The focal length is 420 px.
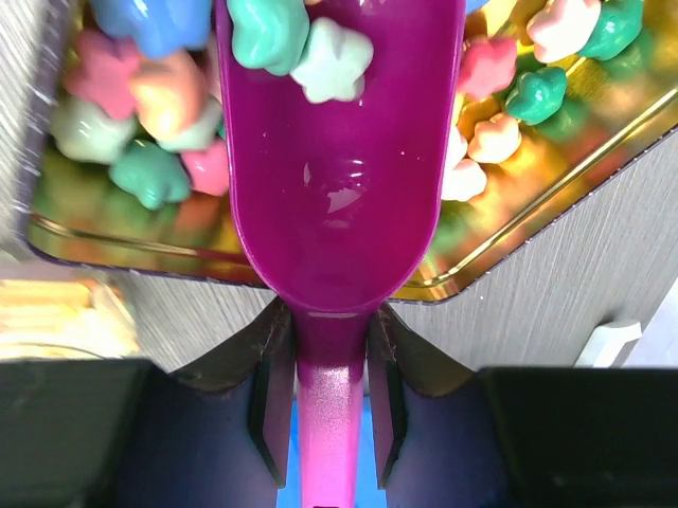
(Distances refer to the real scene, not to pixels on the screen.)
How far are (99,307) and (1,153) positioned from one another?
0.208 feet

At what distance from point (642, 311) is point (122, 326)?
513 millimetres

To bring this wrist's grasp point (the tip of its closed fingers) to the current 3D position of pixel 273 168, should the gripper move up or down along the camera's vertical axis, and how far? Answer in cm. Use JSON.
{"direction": "up", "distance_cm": 4.2}

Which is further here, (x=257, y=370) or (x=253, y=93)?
(x=253, y=93)

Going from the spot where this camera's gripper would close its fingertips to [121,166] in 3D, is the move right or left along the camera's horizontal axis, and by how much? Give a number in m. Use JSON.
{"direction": "left", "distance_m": 0.060}

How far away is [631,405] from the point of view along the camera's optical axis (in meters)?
0.032

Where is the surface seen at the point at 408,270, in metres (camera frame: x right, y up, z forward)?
(0.019, -0.005, 0.117)

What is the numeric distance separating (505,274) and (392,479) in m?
0.246

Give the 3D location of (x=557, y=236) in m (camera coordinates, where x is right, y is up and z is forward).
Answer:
(0.157, 0.012, 0.299)

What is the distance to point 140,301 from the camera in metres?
0.194

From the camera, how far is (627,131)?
159mm

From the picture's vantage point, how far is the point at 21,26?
4.76 inches

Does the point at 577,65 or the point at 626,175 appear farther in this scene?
the point at 626,175

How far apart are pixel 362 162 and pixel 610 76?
0.370 feet

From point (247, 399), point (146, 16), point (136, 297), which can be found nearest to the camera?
point (247, 399)

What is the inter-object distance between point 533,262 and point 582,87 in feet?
0.553

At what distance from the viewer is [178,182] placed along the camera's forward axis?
0.425 feet

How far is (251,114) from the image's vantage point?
0.352 feet

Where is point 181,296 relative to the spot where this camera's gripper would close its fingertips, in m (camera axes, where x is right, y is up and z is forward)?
(-0.075, -0.003, 0.053)

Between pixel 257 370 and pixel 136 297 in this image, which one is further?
pixel 136 297

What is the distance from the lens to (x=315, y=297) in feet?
0.382

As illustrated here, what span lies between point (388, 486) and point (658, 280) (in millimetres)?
460

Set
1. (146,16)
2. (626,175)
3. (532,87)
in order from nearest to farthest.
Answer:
(146,16), (532,87), (626,175)

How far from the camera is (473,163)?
18.6 cm

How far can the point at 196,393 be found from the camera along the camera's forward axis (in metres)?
0.044

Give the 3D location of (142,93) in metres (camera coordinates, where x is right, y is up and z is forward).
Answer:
(-0.050, 0.041, 0.104)

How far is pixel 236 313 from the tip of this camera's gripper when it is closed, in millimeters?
91
